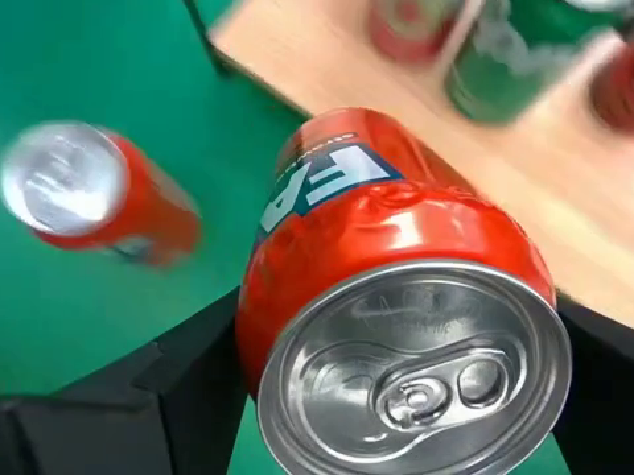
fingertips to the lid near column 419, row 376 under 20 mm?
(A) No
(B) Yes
A

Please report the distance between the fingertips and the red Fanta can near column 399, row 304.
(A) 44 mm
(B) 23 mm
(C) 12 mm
A

